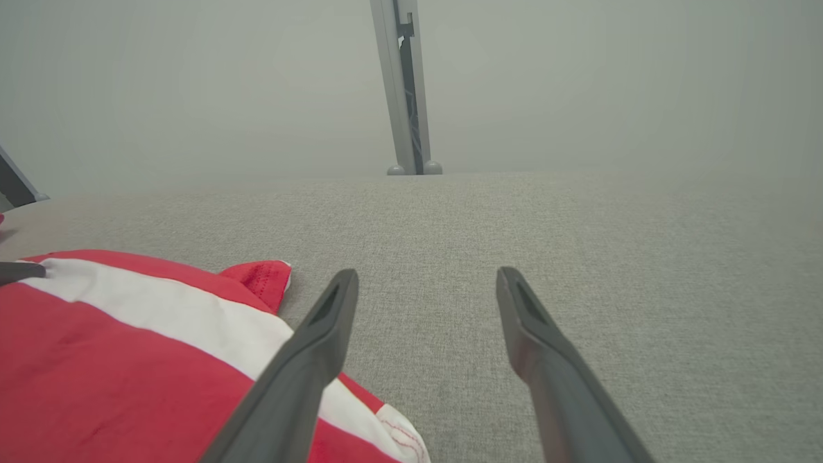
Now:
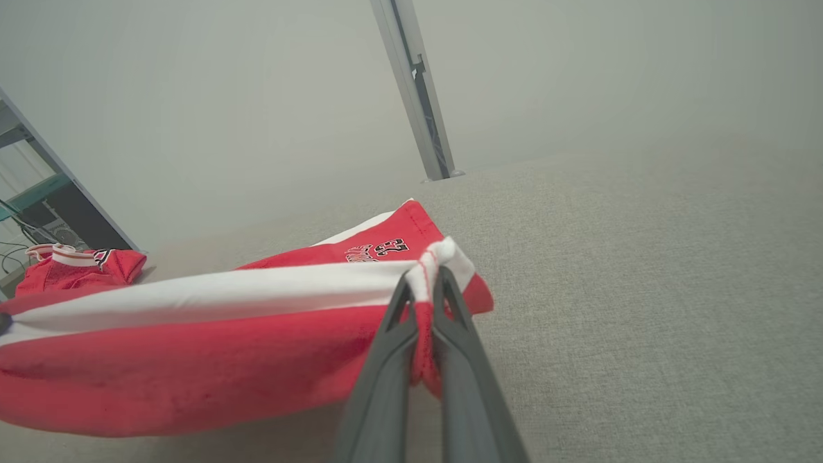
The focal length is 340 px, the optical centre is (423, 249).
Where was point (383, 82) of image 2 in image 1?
[360, 39]
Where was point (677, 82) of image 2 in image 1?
[689, 109]
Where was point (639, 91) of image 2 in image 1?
[647, 111]
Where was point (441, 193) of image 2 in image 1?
[411, 197]
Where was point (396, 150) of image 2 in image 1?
[365, 126]
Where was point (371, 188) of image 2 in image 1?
[330, 165]
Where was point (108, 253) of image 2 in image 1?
out of view
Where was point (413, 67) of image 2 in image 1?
[400, 30]
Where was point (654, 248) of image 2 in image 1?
[702, 350]
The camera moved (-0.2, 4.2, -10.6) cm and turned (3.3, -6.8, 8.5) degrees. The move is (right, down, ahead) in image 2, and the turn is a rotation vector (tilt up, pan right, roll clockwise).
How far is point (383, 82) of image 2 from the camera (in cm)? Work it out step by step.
Match in image 1: (360, 39)
Lens distortion: small
Corrected for the turn = (360, 39) rotated by (-3.3, 6.8, -8.5) degrees = (375, 77)
Parallax in x = 375 − 383 = -8 px, too small to triangulate
Depth ≈ 71.4 cm
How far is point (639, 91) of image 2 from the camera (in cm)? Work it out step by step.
Match in image 1: (647, 111)
Lens distortion: small
Corrected for the turn = (647, 111) rotated by (-3.3, 6.8, -8.5) degrees = (679, 86)
Parallax in x = 679 − 639 = 40 px
Pixels from centre = 679 − 423 = 256 px
Depth = (focal length × move right − pixels from centre × move ahead) / parallax = (340 × (-0.2) − 256 × (-10.6)) / 40 = (-68 − (-2713.6)) / 40 = 2645.6 / 40 = 66.1 cm
